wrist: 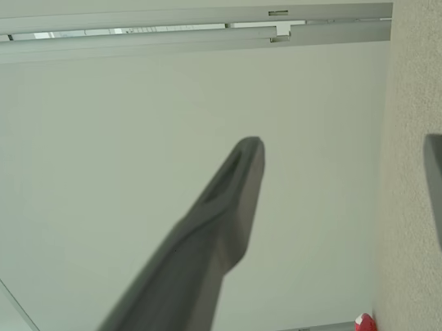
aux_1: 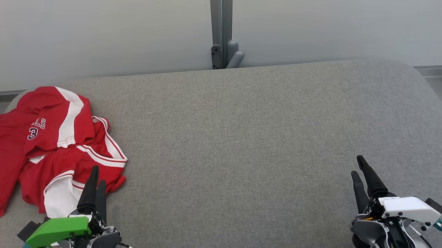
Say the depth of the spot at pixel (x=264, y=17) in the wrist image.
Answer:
70.8 cm
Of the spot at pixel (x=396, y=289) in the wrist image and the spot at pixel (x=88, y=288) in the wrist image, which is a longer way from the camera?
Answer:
the spot at pixel (x=88, y=288) in the wrist image
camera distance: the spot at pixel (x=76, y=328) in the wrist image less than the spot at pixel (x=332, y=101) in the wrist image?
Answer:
no
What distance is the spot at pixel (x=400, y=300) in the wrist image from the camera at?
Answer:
41.6 cm
